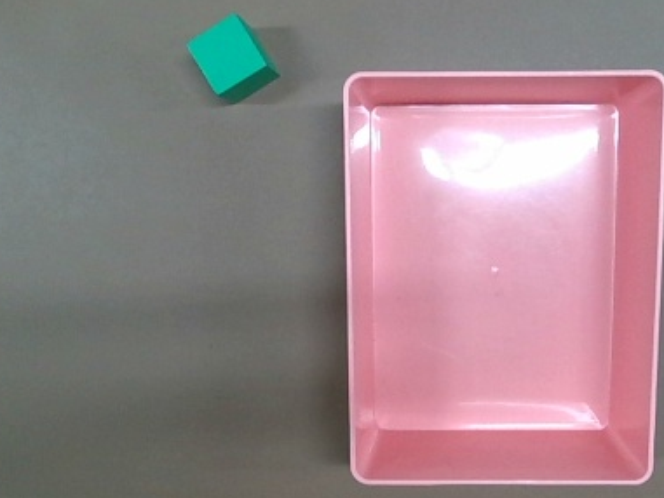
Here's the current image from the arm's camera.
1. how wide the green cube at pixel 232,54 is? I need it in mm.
Best guess: 53mm.
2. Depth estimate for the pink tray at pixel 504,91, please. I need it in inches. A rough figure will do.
21in from the camera.
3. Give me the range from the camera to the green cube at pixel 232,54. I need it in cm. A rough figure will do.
Looks like 55cm.
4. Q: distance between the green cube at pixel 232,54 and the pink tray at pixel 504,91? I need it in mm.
Estimated: 223mm.
